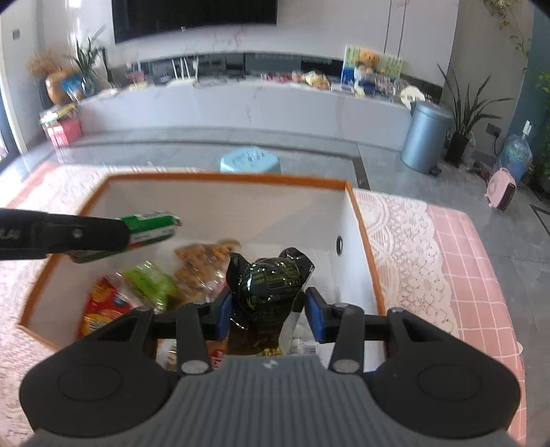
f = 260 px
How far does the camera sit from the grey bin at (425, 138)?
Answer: 1164 millimeters
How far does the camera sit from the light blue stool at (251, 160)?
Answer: 972 millimeters
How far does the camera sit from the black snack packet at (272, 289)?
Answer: 126 millimeters
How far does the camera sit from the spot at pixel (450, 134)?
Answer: 1374 millimeters
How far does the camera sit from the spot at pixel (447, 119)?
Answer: 1037 millimeters
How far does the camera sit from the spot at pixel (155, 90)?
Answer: 1363 millimeters
